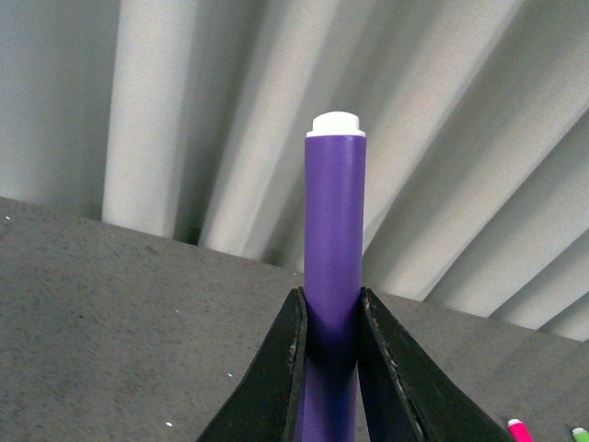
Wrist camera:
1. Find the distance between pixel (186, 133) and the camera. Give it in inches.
14.6 in.
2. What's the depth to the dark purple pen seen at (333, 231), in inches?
3.4 in.
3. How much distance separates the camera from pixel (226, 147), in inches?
15.9 in.
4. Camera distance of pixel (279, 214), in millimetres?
443 mm.
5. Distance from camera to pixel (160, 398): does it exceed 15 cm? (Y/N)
Y.
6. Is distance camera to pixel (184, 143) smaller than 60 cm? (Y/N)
Y.
